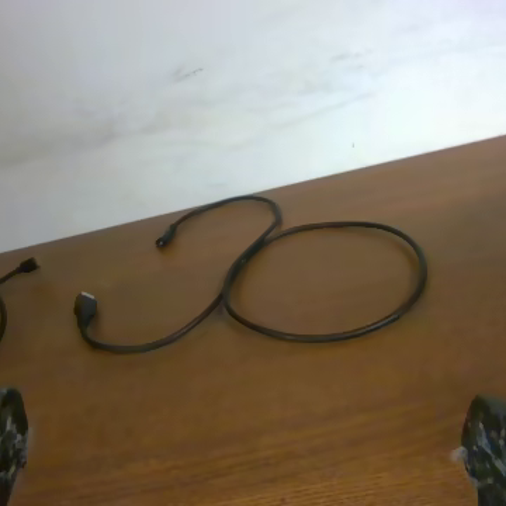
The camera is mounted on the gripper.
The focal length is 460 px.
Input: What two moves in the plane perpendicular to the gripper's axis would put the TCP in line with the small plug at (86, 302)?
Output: Left by 168 mm, then down by 173 mm.
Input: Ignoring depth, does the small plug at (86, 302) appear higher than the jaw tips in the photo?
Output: Yes.
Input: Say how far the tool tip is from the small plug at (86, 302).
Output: 399 mm.
